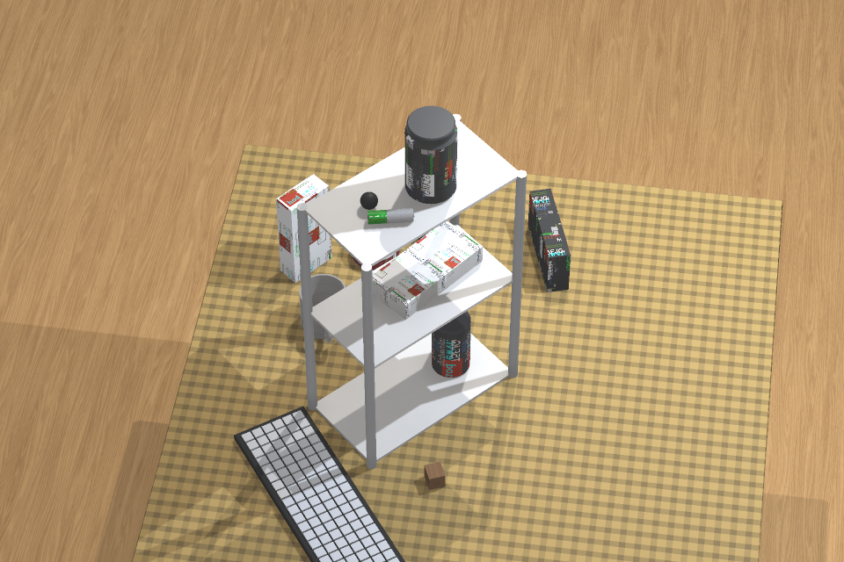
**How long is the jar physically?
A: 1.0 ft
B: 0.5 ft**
B

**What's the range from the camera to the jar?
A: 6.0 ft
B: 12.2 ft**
B

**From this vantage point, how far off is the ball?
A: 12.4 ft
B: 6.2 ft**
A

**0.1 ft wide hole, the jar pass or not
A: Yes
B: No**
B

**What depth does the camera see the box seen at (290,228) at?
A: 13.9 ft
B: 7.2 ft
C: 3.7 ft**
A

